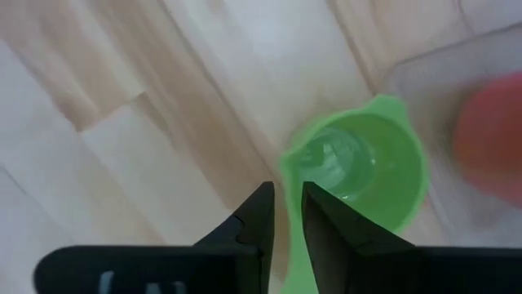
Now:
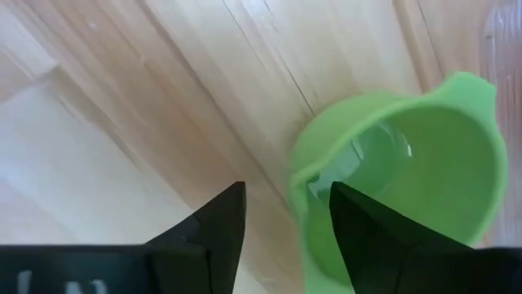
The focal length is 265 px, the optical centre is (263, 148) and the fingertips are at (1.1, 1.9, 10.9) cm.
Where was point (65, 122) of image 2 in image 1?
[142, 128]
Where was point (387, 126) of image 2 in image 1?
[345, 131]
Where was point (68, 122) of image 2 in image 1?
[144, 128]
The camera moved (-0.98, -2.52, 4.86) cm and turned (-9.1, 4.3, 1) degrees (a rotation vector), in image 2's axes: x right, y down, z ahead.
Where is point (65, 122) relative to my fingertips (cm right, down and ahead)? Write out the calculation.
In image 1: (142, 128)
Lens distortion: small
With the camera's turn undone = (142, 128) rotated by (9.1, -4.3, -1) degrees = (113, 86)
Shift in x = 113 - 65 = 48 px
Pixels from centre = 113 - 263 = -150 px
Depth = (focal length × move right - pixels from centre × move ahead) / shift = (265 × (-0.98) - (-150) × 4.86) / 48 = (-259.7 - (-729)) / 48 = 469.3 / 48 = 9.8 cm
Right of the camera = (x - centre x) × depth / focal length = (65 - 263) × 9.8 / 265 = -7.3 cm
Down from the camera = (y - centre y) × depth / focal length = (122 - 148) × 9.8 / 265 = -1.0 cm
Offset = (right, down, depth) - fingertips = (-7.3, -1.0, 9.8) - (1.1, 1.9, 10.9) = (-8.4, -2.9, -1.1) cm
Between the fingers? no
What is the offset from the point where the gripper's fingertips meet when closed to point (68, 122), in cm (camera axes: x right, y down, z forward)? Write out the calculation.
In image 1: (144, 128)
Lens distortion: small
With the camera's turn undone = (144, 128) rotated by (9.1, -4.3, -1) degrees = (115, 86)
Shift in x = 115 - 68 = 47 px
Pixels from centre = 115 - 263 = -148 px
Depth = (focal length × move right - pixels from centre × move ahead) / shift = (265 × (-0.98) - (-148) × 4.86) / 47 = (-259.7 - (-719.28)) / 47 = 459.58 / 47 = 9.8 cm
Right of the camera = (x - centre x) × depth / focal length = (68 - 263) × 9.8 / 265 = -7.2 cm
Down from the camera = (y - centre y) × depth / focal length = (122 - 148) × 9.8 / 265 = -1.0 cm
Offset = (right, down, depth) - fingertips = (-7.2, -1.0, 9.8) - (1.1, 1.9, 10.9) = (-8.3, -2.9, -1.1) cm
Between the fingers? no
